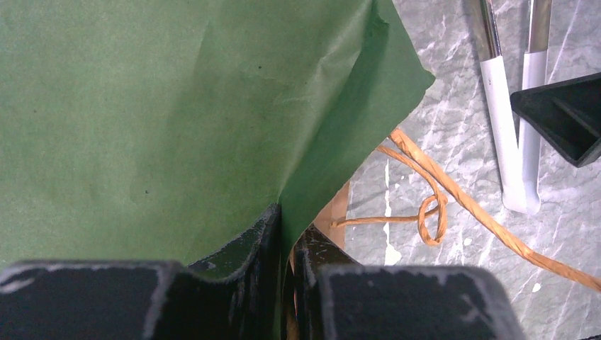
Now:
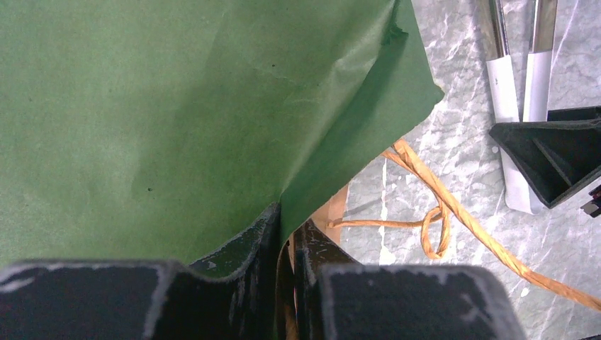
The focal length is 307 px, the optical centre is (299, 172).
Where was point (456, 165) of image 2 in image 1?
[460, 163]
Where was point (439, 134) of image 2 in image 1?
[441, 134]
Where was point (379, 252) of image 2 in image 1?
[384, 250]
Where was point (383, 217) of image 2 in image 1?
[387, 215]
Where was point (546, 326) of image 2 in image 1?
[561, 321]
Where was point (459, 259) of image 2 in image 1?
[466, 256]
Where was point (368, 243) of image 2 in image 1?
[373, 241]
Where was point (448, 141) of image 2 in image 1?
[450, 140]
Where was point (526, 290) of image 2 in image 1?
[538, 286]
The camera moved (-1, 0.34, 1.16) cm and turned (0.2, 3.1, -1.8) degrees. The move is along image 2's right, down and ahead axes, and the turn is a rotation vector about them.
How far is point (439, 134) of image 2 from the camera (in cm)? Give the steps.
Same point in image 1: (441, 134)
Lens distortion: small
Without the rotation = (441, 134) rotated by (-0.2, -3.1, 1.8) degrees = (422, 140)
Parallax in x = 422 − 439 = -17 px
Pixels from centre = 422 − 299 = 123 px
Depth = (focal length × move right − pixels from centre × move ahead) ÷ parallax = (307 × (-1) − 123 × 1.16) ÷ (-17) = (-307 − 142.68) ÷ (-17) = -449.68 ÷ (-17) = 26.5 cm
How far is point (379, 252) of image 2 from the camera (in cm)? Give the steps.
Same point in image 1: (384, 250)
Lens distortion: small
Without the rotation = (384, 250) rotated by (-0.2, -3.1, 1.8) degrees = (364, 252)
Parallax in x = 364 − 379 = -15 px
Pixels from centre = 364 − 299 = 65 px
Depth = (focal length × move right − pixels from centre × move ahead) ÷ parallax = (307 × (-1) − 65 × 1.16) ÷ (-15) = (-307 − 75.4) ÷ (-15) = -382.4 ÷ (-15) = 25.5 cm
